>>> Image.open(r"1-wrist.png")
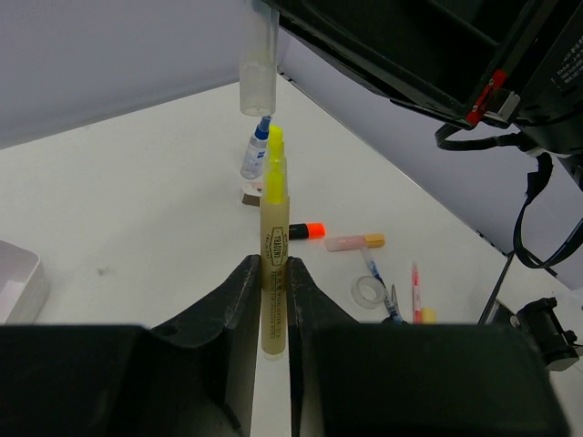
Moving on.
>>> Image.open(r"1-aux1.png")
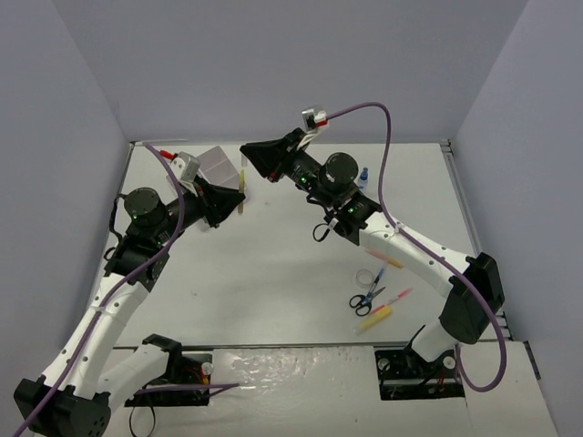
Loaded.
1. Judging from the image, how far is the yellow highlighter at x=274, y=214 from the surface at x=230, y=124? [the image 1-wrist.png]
0.634 meters or so.
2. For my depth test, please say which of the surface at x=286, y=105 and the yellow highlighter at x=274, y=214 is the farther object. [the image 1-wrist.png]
That's the surface at x=286, y=105.
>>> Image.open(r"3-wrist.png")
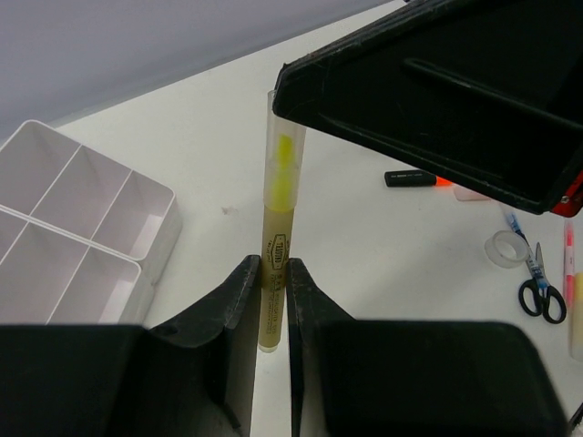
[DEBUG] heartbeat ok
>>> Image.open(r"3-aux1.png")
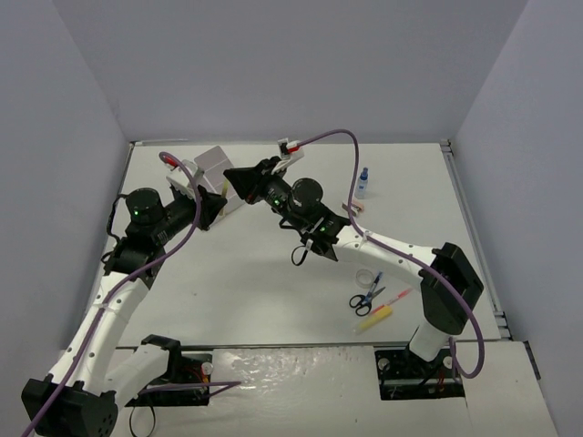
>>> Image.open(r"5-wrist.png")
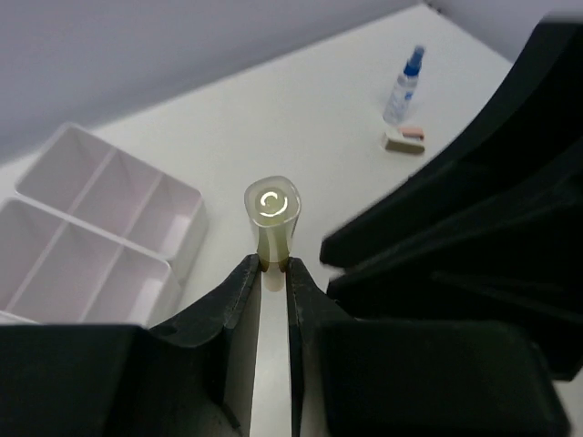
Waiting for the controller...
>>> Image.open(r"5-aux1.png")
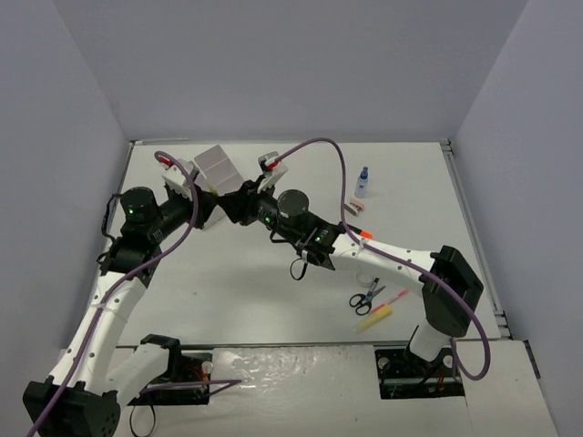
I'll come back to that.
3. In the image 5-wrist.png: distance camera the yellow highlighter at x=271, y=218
Approximately 0.121 meters.
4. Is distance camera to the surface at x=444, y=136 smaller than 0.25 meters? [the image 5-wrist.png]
no
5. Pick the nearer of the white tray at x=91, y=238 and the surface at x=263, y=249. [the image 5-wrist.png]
Closer: the surface at x=263, y=249
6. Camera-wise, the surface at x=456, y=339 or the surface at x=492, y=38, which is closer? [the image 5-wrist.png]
The surface at x=456, y=339 is nearer the lens.
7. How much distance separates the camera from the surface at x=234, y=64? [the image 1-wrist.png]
Somewhere near 0.814 meters.
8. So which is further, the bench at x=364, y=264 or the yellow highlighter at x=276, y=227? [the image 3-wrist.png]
Looks like the bench.
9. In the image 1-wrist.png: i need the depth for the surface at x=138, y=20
It's roughly 0.565 meters from the lens.
